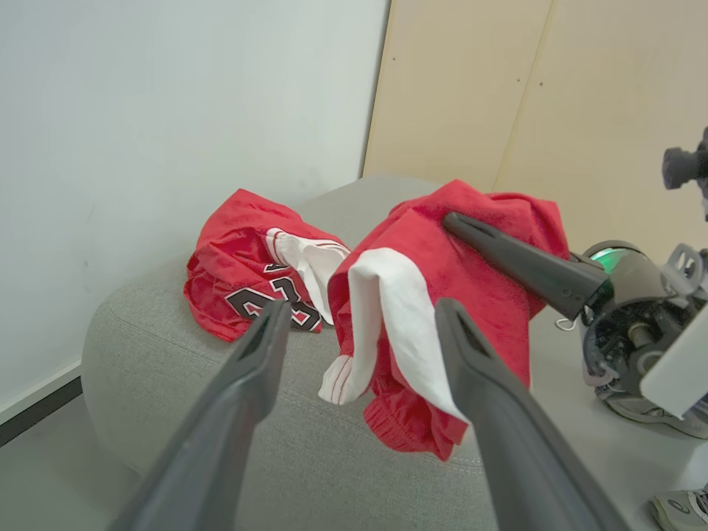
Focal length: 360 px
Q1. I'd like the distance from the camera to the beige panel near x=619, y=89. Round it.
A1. 49 in

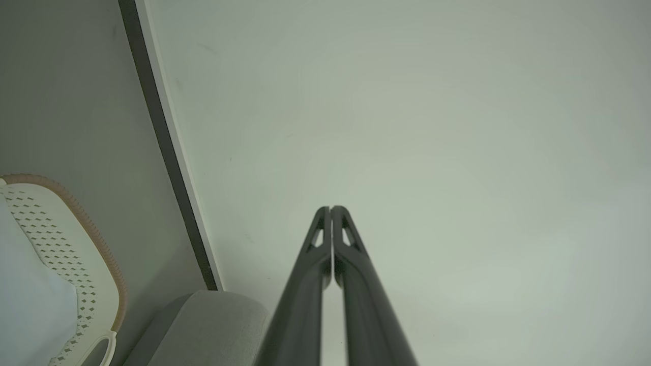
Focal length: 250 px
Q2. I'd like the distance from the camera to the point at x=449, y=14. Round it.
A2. 20 in

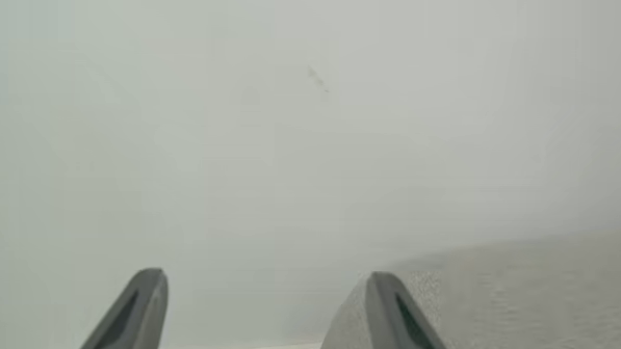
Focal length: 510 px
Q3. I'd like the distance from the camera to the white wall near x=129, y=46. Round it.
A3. 21 in

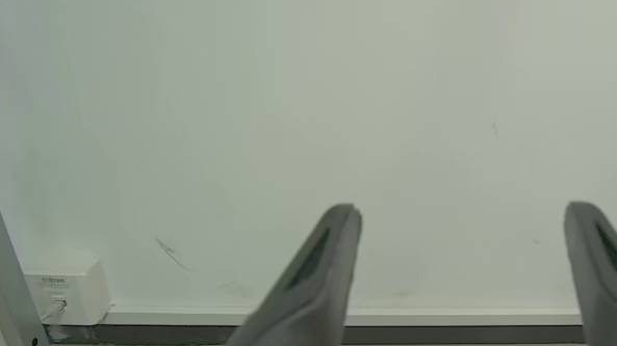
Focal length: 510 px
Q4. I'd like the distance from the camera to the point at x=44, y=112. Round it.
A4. 30 in

